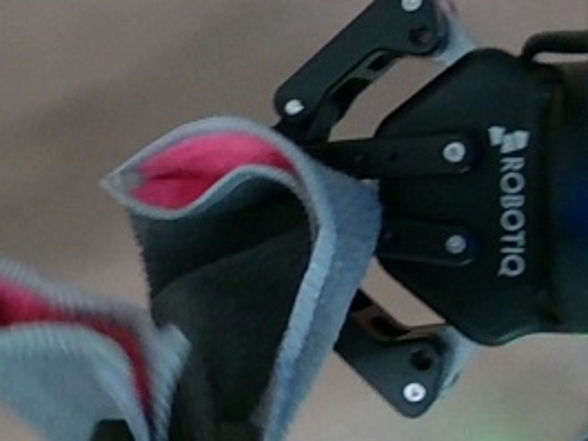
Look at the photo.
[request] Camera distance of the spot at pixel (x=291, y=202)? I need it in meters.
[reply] 0.206m
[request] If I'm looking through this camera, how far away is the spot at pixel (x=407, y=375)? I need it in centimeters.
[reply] 24.1cm
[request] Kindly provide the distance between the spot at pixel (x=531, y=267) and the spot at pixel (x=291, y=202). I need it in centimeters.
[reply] 6.1cm
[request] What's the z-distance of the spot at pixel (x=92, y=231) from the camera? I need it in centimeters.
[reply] 46.7cm
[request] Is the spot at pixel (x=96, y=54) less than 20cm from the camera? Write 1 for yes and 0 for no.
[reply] 0
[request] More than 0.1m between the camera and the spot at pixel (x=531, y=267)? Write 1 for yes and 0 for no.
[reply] 1
